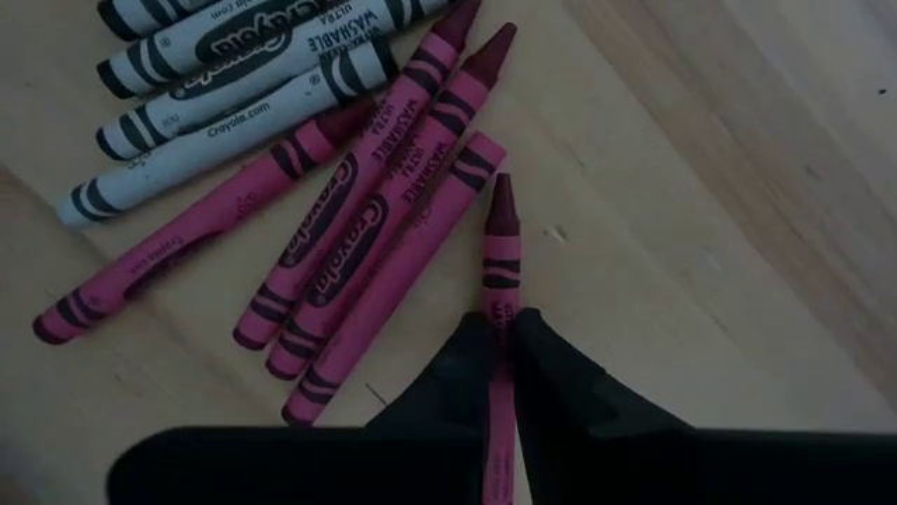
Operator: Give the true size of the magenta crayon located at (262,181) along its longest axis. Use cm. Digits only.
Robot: 8.4
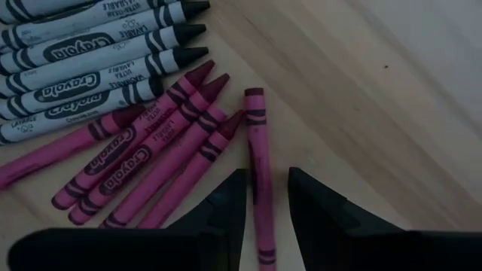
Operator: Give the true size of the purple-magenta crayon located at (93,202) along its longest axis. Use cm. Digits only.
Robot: 9.3
